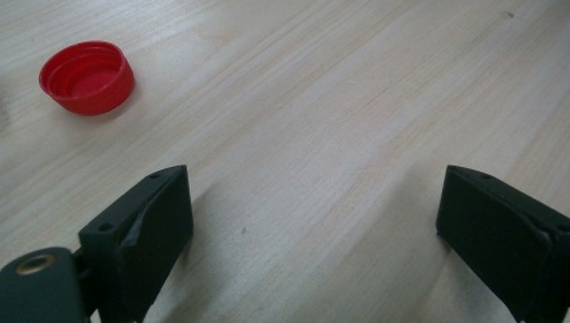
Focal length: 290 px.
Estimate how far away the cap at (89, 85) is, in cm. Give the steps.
Physical size ≈ 3.4 cm
Opposite edges: (70, 45), (103, 112)
Apparent size = sqrt((103 - 70)^2 + (112 - 45)^2) = 75 px
Depth = focal length * physical size / apparent size = 290 * 3.4 / 75 = 13.1 cm
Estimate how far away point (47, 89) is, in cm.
11.9
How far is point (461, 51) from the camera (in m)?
0.147
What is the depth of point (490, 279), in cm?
7.3
